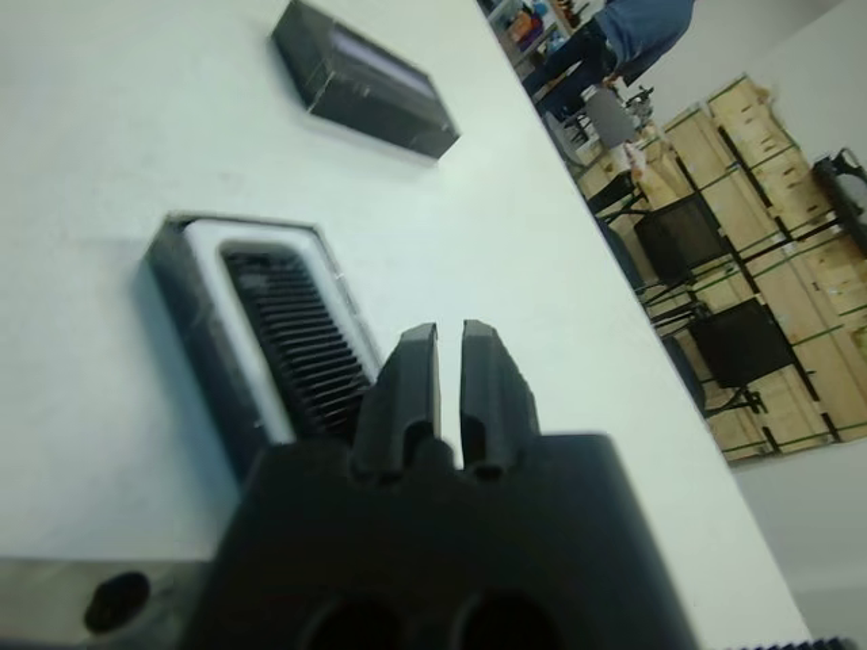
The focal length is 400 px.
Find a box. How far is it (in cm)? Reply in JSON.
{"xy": [191, 290], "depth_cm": 10.6}
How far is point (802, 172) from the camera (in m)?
2.387
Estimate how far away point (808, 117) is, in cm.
250.7
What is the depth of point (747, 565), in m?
0.418
